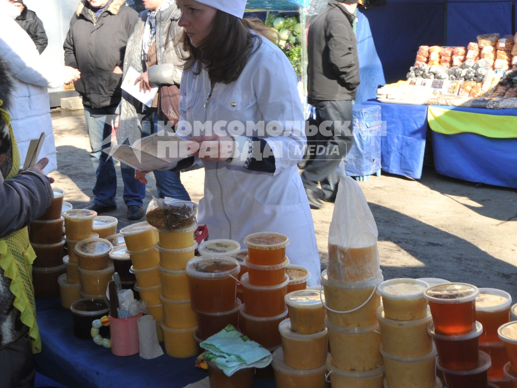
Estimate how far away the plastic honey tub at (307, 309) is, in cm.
139.1
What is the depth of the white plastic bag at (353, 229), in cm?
132.7
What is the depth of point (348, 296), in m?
1.325
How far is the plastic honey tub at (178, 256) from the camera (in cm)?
164.9
